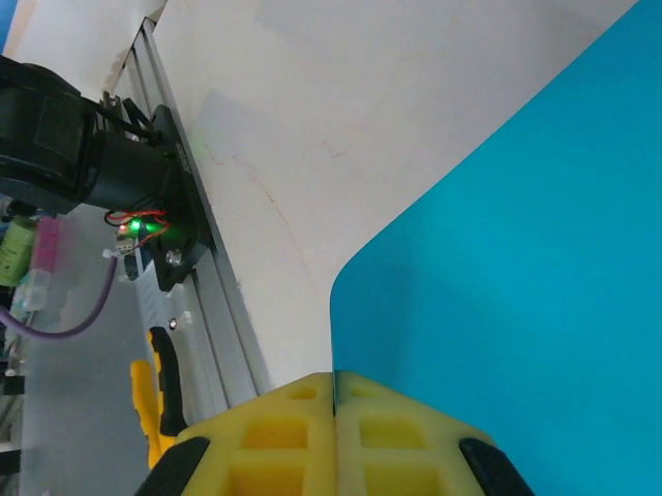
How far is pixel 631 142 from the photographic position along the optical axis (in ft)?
0.400

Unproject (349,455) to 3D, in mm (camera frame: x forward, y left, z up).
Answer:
(59, -3, -31)

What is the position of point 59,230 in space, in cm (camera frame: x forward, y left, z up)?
(65.0, 43.5, 2.8)

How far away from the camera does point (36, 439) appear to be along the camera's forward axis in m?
0.528

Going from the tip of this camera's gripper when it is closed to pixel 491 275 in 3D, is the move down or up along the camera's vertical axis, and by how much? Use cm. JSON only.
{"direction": "up", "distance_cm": 2.4}

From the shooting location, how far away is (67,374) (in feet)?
1.601

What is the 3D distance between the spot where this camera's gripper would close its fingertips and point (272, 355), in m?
0.140

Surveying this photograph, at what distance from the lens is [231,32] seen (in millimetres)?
347

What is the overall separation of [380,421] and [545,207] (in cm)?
10.1

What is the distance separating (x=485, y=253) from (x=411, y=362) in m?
0.051

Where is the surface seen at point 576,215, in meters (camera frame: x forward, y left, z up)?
(0.128, -0.079, 0.010)

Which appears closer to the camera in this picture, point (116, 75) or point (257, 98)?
point (257, 98)

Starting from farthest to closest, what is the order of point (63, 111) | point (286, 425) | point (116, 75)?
point (116, 75) → point (63, 111) → point (286, 425)

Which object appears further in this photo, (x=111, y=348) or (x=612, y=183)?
(x=111, y=348)

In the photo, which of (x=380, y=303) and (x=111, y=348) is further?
(x=111, y=348)

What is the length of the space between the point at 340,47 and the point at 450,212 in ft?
0.441

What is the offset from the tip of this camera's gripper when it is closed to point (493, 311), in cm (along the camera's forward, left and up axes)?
(4.6, -5.6, 1.2)

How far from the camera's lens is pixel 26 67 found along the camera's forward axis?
0.261 m

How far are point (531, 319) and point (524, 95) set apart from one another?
3.30 inches

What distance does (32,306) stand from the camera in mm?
618

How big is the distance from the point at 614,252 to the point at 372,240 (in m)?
0.094

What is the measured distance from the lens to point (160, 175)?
1.093 ft

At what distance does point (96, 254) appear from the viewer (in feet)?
1.611

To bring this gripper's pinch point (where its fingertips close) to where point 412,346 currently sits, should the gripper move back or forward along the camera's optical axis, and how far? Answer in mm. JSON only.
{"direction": "forward", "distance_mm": 66}

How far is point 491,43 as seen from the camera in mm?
166

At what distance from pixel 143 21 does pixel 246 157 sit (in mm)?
398

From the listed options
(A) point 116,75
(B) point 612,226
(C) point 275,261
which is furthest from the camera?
(A) point 116,75
